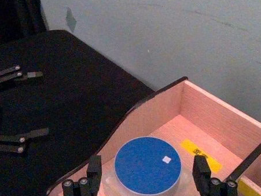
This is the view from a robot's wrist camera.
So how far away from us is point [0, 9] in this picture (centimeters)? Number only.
74.4
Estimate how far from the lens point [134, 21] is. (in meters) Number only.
0.440
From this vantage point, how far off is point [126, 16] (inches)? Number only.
17.8
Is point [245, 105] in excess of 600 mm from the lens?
no
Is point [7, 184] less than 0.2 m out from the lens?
no
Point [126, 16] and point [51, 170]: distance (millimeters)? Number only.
311
